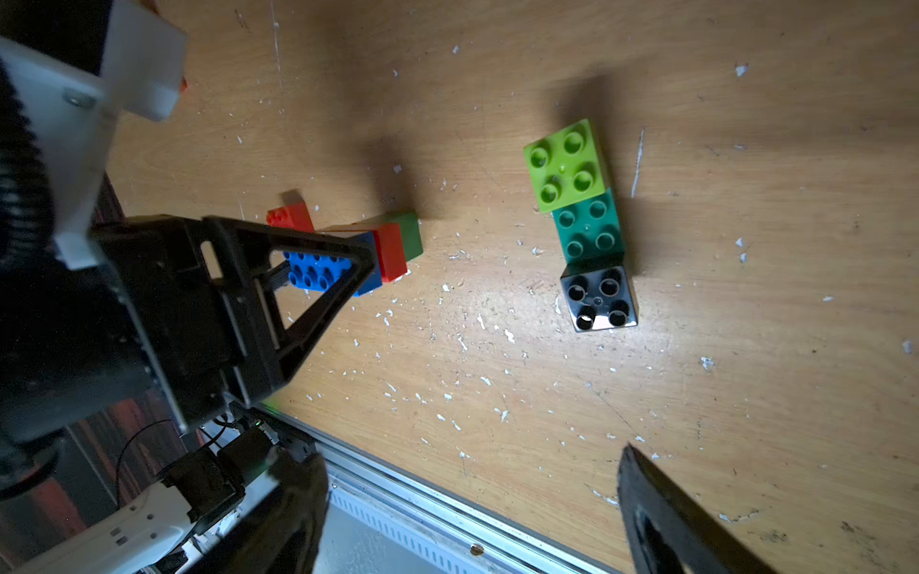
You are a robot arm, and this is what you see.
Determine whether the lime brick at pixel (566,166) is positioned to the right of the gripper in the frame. Yes
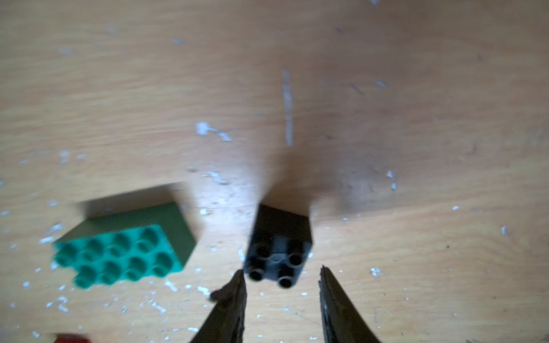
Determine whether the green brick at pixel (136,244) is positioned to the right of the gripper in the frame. No
